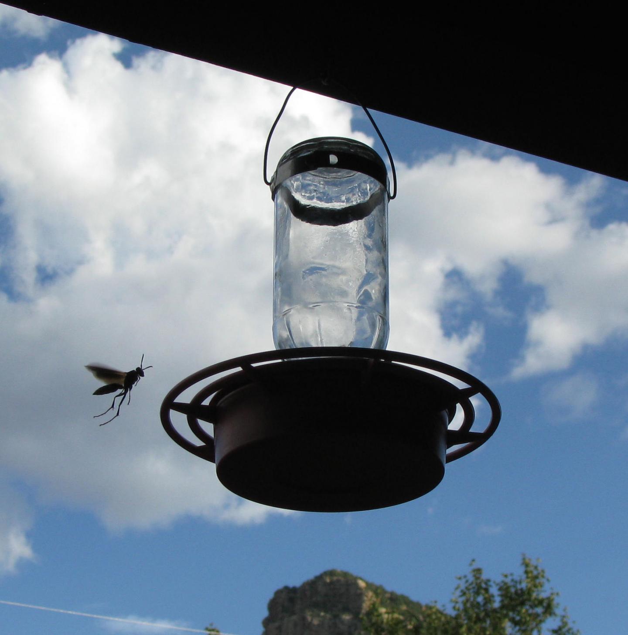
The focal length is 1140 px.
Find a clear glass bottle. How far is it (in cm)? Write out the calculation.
Pixel: (330, 245)
Edge pixels: (330, 137), (330, 344)
Size in the image = 344 - 137 = 207 px
True size ≈ 13.4 cm
Distance = focal length × true size / size in the image = 1140 × 13.4 / 207 = 73.8 cm
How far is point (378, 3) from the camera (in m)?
0.565
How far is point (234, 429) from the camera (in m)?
0.549
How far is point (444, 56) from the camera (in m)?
0.591
